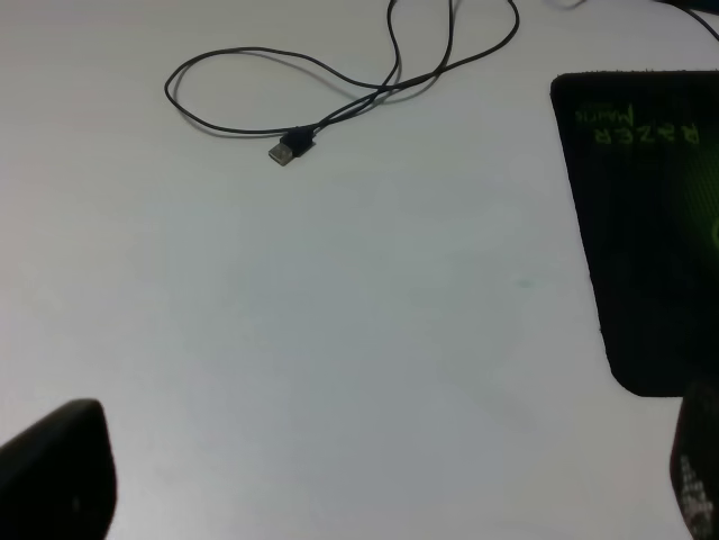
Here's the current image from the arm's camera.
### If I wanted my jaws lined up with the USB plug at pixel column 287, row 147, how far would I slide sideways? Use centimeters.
Estimate: 5.4 cm left.

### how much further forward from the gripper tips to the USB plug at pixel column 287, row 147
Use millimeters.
351 mm more.

